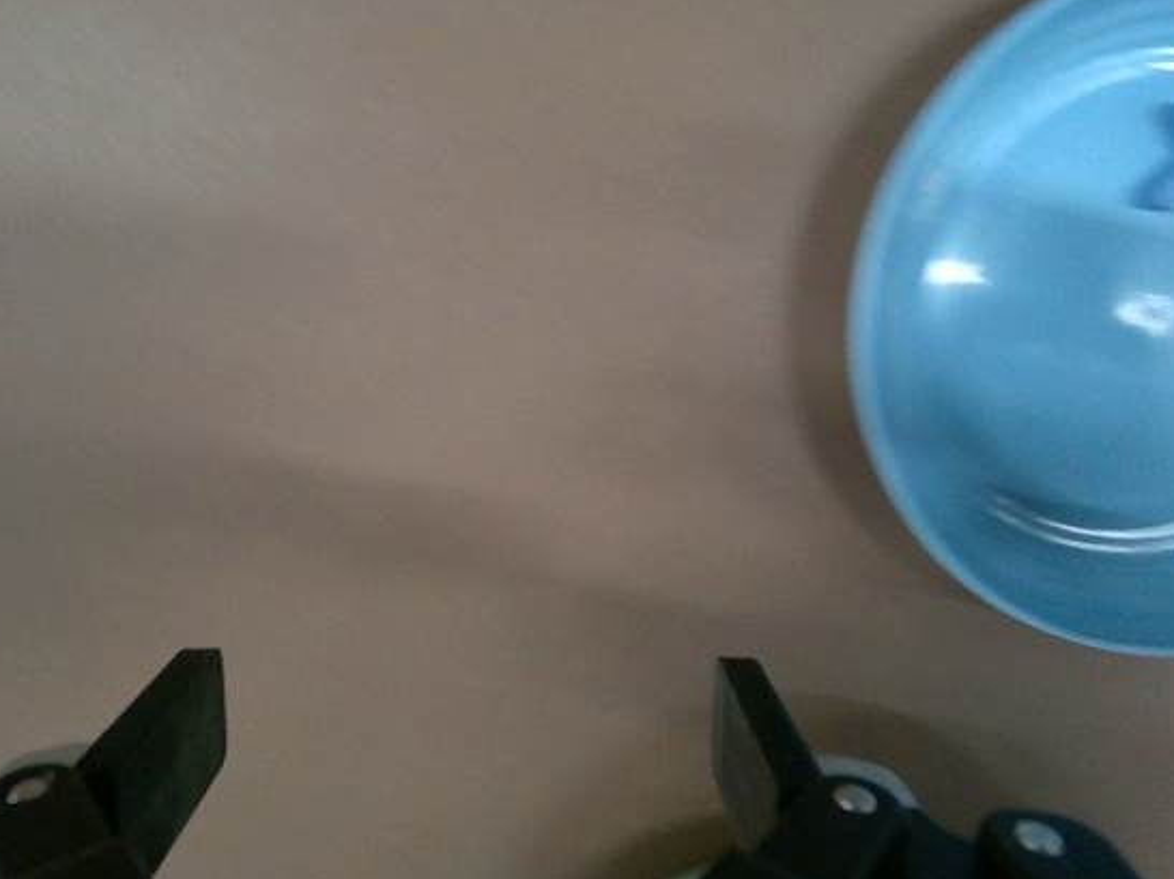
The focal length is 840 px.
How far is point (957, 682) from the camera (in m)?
0.273
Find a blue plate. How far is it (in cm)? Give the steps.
Position in the image: (1028, 284)
Endpoints: (1026, 9), (1026, 620)
Size in pixels = 620 − 9 = 611 px
Actual size ≈ 17.3 cm
Depth = focal length × actual size / size in pixels = 840 × 17.3 / 611 = 23.8 cm
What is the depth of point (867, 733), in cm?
27.5
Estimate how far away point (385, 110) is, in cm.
24.7
